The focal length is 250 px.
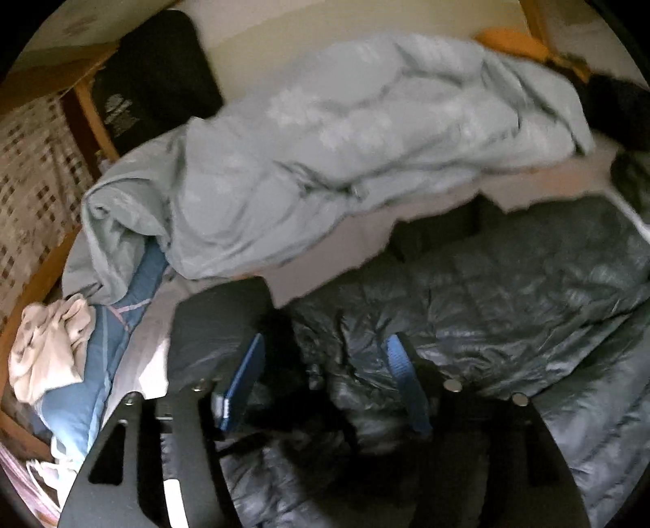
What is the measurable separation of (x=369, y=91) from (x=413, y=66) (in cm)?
14.8

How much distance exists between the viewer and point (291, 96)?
0.39 metres

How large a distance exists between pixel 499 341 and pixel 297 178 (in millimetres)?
357

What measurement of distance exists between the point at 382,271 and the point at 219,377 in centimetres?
20.8

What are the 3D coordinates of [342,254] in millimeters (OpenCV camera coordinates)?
(27, -21, 351)

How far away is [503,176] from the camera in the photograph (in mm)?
346

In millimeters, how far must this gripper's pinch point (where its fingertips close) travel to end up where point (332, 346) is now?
82

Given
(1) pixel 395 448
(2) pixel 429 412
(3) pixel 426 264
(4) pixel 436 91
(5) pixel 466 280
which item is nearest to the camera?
(2) pixel 429 412

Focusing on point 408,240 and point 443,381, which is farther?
point 408,240

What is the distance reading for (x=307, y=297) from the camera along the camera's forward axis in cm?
24.5

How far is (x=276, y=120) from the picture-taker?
410 mm

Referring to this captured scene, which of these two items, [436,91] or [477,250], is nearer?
[477,250]

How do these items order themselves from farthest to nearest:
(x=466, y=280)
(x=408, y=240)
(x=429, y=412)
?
(x=408, y=240) → (x=466, y=280) → (x=429, y=412)

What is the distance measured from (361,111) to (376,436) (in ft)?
1.44

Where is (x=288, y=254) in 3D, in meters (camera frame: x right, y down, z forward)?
(-0.053, -0.023, 0.374)

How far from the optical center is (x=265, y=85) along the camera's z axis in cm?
43.9

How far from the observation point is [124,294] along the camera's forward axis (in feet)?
1.27

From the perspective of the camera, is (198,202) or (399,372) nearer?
(399,372)

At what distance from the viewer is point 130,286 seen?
0.41m

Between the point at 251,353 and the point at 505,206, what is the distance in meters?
0.40

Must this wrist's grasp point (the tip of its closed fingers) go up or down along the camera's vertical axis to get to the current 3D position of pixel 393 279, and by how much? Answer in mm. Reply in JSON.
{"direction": "up", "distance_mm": 25}

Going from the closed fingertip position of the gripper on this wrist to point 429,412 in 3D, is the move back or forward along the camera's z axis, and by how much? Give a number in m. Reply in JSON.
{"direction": "back", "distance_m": 0.068}

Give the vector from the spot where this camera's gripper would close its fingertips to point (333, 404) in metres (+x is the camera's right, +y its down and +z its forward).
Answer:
(0.008, 0.067, 0.039)

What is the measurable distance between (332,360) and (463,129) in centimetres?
39.0

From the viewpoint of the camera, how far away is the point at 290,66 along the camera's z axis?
0.42 meters

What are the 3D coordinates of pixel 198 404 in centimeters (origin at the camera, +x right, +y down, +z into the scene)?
(-4.0, 4.3, 6.4)

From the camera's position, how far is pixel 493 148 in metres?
0.32
